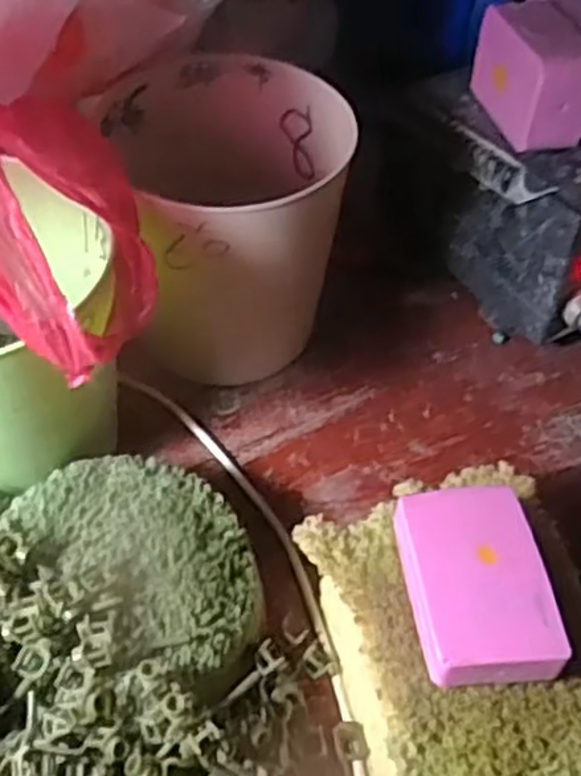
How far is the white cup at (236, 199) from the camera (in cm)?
40.6
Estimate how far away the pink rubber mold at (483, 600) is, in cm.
29.4
